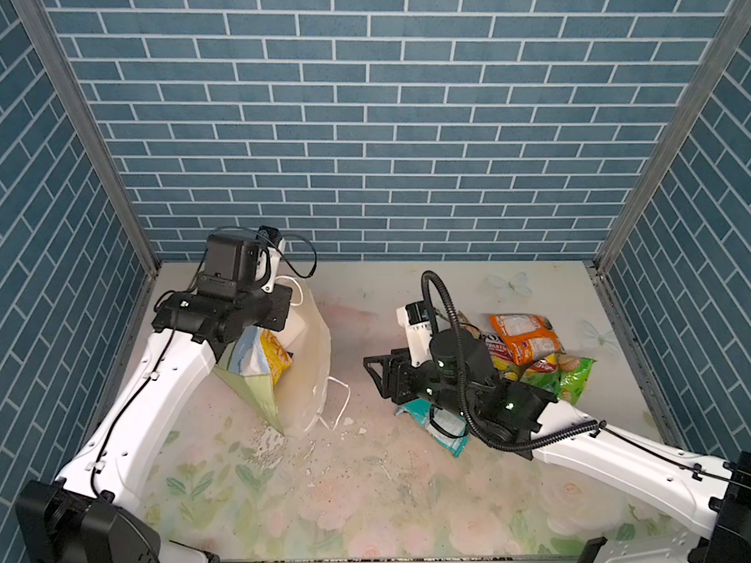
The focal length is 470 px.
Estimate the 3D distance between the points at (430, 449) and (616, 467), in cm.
47.2
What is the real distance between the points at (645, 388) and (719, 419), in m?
0.168
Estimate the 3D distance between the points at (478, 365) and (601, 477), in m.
0.175
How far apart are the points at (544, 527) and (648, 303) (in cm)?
59.4
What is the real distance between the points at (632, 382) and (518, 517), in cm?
42.0
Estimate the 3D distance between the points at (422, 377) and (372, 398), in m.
0.341
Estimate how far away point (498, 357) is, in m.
1.026
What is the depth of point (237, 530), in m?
0.824
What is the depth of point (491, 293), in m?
1.197
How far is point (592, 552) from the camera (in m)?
0.669
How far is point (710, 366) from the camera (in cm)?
90.0
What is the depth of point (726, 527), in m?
0.407
